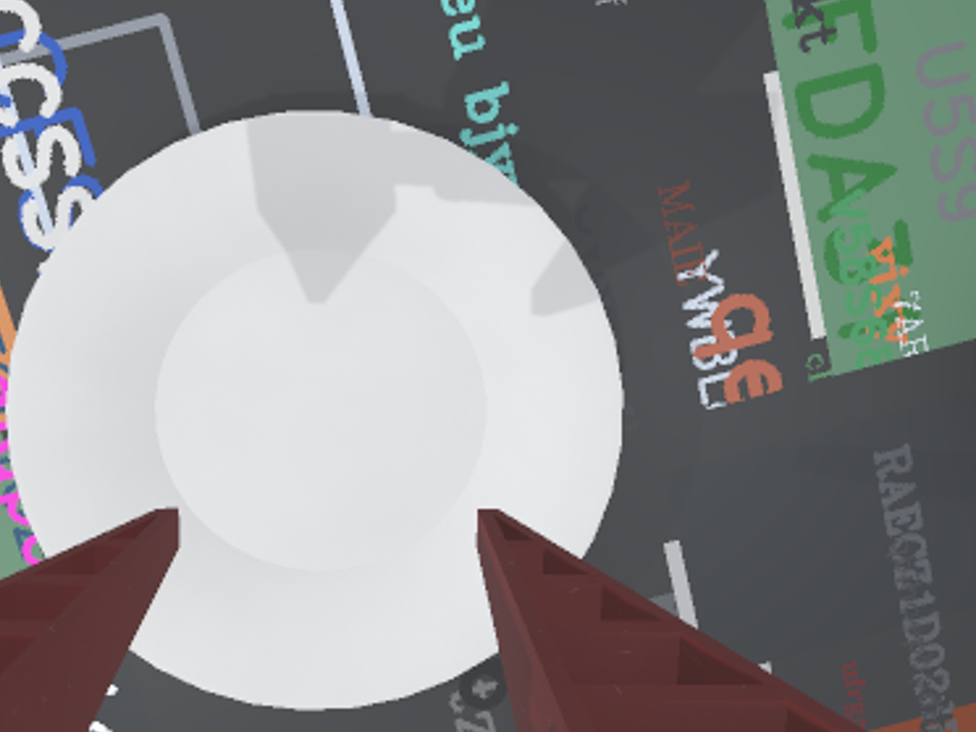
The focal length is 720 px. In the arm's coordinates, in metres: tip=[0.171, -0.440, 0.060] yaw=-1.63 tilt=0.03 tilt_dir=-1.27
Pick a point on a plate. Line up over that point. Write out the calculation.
Plate: at (316, 400)
Going straight down, the gripper lands at: (341, 409)
Gap right in the picture ≈ -0.009 m
Gap up in the picture ≈ 0.003 m
Picture right, in the arm's axes = (cos(yaw), sin(yaw)) = (cos(-1.63), sin(-1.63)) = (-0.059, -0.998)
Picture up, in the arm's axes = (-sin(yaw), cos(yaw)) = (0.998, -0.059)
Move = gap right × picture right + gap up × picture up = -0.009 × (-0.059, -0.998) + 0.003 × (0.998, -0.059) = (0.004, 0.009) m
New position = tip + move = (0.171, -0.440) + (0.004, 0.009) = (0.175, -0.431) m
Length of the move = √(0.004² + 0.009²) = 0.010 m
Lined up before the move (within 0.02 m)? 0.010 < 0.02, so yes
